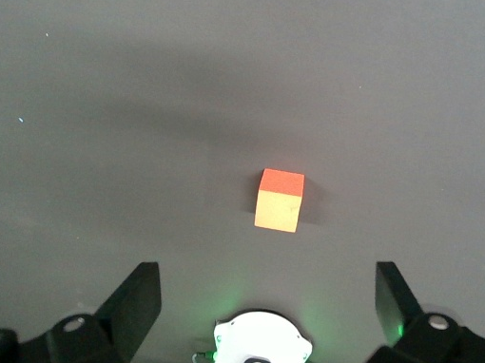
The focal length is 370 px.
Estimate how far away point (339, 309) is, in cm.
65.6
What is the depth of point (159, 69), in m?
0.50
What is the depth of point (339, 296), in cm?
64.4
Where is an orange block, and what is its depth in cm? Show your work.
Position in the image: (281, 188)
Edges: (274, 229), (284, 171)
Apparent size = √((284 - 274)² + (229 - 171)²) = 59 px
Physical size ≈ 8.4 cm
Distance from the camera = focal length · physical size / apparent size = 370 · 8.4 / 59 = 52.7 cm
